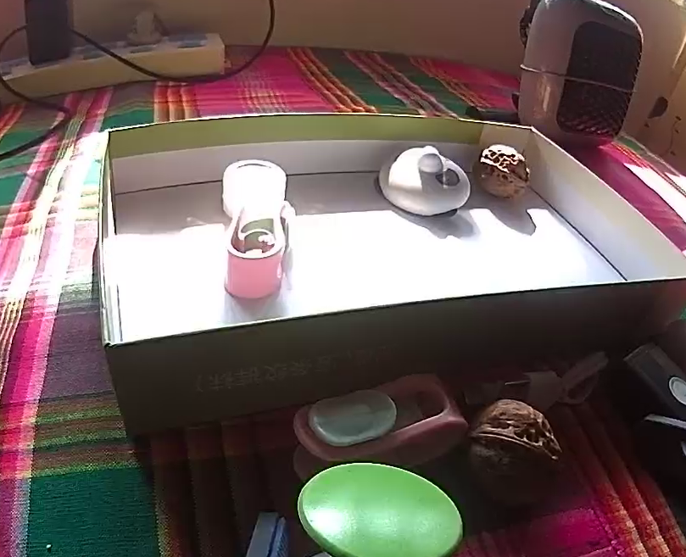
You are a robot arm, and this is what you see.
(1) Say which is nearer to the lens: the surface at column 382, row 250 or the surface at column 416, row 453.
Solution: The surface at column 416, row 453
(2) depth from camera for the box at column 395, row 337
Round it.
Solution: About 15 centimeters
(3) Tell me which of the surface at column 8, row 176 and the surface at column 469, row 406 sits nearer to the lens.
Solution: The surface at column 469, row 406
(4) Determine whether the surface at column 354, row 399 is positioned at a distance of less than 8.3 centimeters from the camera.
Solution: No
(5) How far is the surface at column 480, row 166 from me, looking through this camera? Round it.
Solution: About 28 centimeters
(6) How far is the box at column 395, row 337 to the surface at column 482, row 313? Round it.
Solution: About 3 centimeters
